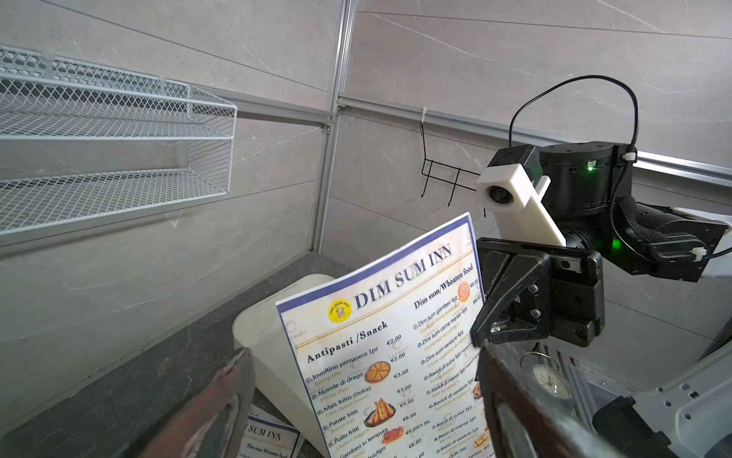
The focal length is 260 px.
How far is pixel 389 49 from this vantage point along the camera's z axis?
706mm

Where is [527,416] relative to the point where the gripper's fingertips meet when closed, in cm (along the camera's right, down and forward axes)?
(4.2, -0.3, -2.9)

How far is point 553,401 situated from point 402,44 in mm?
793

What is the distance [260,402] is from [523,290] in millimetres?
434

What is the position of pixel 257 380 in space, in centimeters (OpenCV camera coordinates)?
(-17.8, 24.9, 42.2)

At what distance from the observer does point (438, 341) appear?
0.172 metres

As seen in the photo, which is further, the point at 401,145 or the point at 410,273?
the point at 401,145

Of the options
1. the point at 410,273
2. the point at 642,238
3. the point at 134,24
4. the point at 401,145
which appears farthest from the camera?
the point at 401,145

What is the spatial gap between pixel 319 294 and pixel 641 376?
2.951ft

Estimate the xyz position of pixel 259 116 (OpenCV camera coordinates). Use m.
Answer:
(-0.237, -0.214, 0.570)

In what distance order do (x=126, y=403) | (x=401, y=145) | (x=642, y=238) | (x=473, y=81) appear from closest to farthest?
(x=642, y=238) → (x=126, y=403) → (x=473, y=81) → (x=401, y=145)

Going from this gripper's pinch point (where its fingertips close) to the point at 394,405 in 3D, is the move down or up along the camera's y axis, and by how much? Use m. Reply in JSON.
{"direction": "down", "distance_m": 0.065}

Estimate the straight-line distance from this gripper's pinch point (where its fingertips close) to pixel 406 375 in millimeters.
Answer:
89

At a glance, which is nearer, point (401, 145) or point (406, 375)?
point (406, 375)

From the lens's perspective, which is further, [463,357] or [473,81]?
[473,81]

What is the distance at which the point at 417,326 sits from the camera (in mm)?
163

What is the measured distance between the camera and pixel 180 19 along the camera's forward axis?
388mm

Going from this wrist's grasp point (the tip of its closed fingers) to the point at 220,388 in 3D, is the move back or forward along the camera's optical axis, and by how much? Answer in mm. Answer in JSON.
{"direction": "back", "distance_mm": 20}

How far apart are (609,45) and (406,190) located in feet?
1.697

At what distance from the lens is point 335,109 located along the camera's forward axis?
789 mm

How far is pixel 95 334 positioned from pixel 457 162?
2.617 feet

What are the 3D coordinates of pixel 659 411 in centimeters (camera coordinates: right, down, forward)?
(39.2, 24.1, 34.1)

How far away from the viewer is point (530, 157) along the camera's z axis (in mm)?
198

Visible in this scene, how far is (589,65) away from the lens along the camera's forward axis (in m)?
0.546

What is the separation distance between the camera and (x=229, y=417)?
3.25 inches

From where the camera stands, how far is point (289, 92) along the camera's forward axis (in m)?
0.625

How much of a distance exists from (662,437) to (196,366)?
2.241 ft
